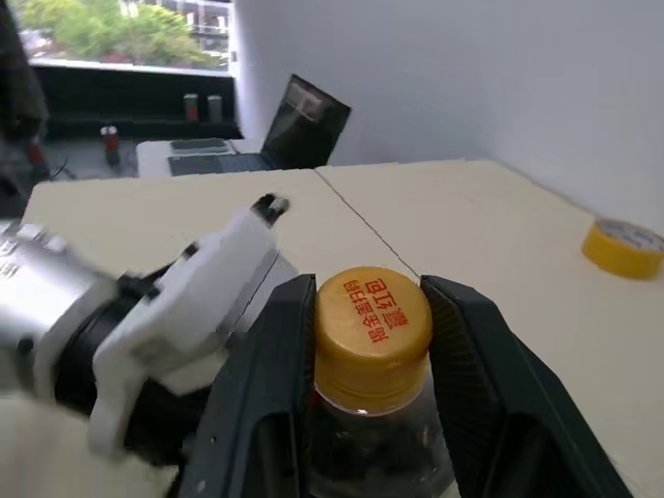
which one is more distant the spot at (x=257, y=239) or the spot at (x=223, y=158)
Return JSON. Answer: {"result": "spot at (x=223, y=158)"}
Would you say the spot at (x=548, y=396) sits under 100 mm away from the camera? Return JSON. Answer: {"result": true}
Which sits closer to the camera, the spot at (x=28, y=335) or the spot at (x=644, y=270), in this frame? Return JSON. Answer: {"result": "spot at (x=28, y=335)"}
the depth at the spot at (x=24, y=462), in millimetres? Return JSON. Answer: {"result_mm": 238}
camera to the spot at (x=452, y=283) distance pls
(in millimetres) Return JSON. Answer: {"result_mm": 92}
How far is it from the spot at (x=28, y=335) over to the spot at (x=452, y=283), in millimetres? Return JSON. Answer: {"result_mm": 144}
